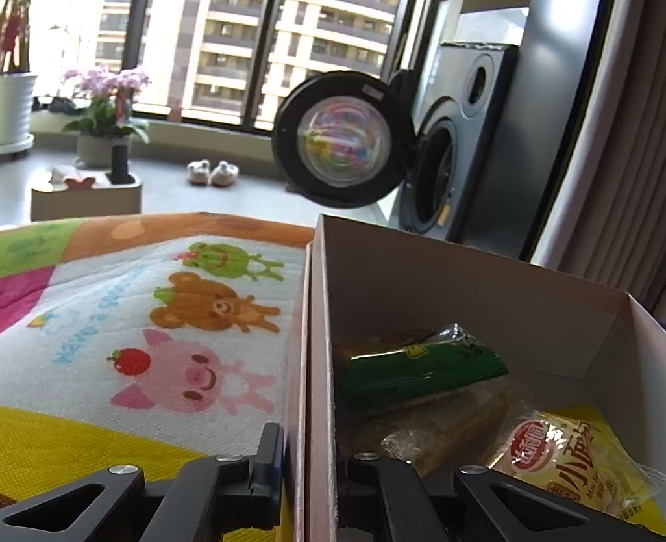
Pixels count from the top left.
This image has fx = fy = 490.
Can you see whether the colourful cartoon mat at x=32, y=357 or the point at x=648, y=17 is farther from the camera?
point at x=648, y=17
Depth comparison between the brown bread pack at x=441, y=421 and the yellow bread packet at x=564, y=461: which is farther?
brown bread pack
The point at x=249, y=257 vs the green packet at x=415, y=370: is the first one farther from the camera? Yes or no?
yes
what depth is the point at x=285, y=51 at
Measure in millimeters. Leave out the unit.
2359
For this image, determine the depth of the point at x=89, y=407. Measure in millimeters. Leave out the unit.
167
